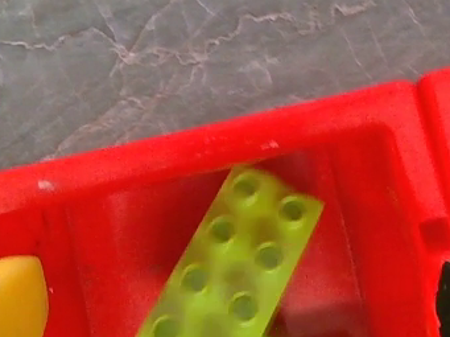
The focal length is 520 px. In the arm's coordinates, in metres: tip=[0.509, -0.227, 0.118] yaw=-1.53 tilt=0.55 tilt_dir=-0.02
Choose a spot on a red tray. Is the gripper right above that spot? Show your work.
Red tray: pixel (209, 156)
Spot straight below the gripper: (228, 231)
Offset right in the picture ~ -0.005 m
Offset up in the picture ~ 0.023 m
Picture right, in the arm's axes = (cos(yaw), sin(yaw)) = (cos(-1.53), sin(-1.53)) = (0.041, -0.999)
Picture up, in the arm's axes = (-sin(yaw), cos(yaw)) = (0.999, 0.041)
Move = offset right * picture right + offset up * picture up = -0.005 * (0.041, -0.999) + 0.023 * (0.999, 0.041) = (0.023, 0.006) m
Target = tip + move = (0.509, -0.227) + (0.023, 0.006) = (0.532, -0.221) m
Distance to move = sqrt(0.023**2 + 0.006**2) = 0.024 m
Lined up (within 0.02 m)? 0.024 >= 0.02, so no
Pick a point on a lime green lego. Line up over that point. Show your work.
Lime green lego: pixel (230, 275)
Spot straight below the gripper: (228, 231)
Offset right in the picture ~ 0.000 m
Offset up in the picture ~ -0.013 m
Picture right, in the arm's axes = (cos(yaw), sin(yaw)) = (cos(-1.53), sin(-1.53)) = (0.041, -0.999)
Picture up, in the arm's axes = (-sin(yaw), cos(yaw)) = (0.999, 0.041)
Move = offset right * picture right + offset up * picture up = 0.000 * (0.041, -0.999) + (-0.013) * (0.999, 0.041) = (-0.013, -0.001) m
Target = tip + move = (0.509, -0.227) + (-0.013, -0.001) = (0.496, -0.228) m
Distance to move = sqrt((-0.013)**2 + (-0.001)**2) = 0.013 m
Lined up before the move (within 0.02 m)? 0.013 < 0.02, so yes
